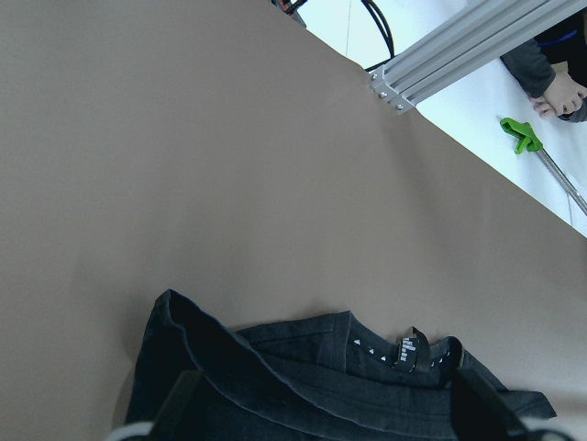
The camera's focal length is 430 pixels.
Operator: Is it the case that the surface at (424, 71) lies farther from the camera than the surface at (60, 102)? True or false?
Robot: true
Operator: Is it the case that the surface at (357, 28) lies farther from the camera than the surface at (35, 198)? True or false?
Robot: true
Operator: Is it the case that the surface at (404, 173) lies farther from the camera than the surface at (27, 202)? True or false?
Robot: true
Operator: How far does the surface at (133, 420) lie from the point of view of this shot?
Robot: 27 cm
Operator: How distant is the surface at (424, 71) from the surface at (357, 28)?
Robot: 27 cm
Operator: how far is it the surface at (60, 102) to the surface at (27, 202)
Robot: 9 cm
